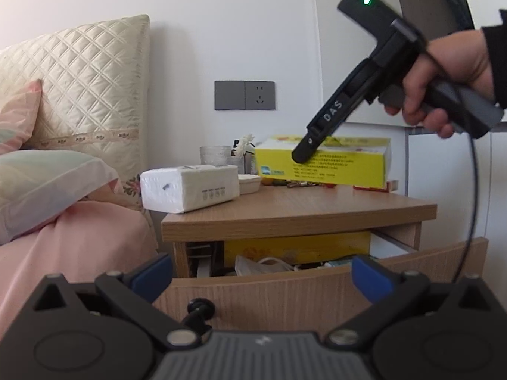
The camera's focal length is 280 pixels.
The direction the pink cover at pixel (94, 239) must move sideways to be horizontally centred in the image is right.
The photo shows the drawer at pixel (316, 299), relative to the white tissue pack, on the right.
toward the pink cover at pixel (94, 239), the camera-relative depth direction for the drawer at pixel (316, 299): farther
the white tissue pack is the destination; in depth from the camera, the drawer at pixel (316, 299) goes farther
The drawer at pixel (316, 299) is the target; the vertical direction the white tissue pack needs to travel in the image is down.
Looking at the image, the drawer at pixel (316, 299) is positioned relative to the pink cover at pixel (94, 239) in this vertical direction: down.
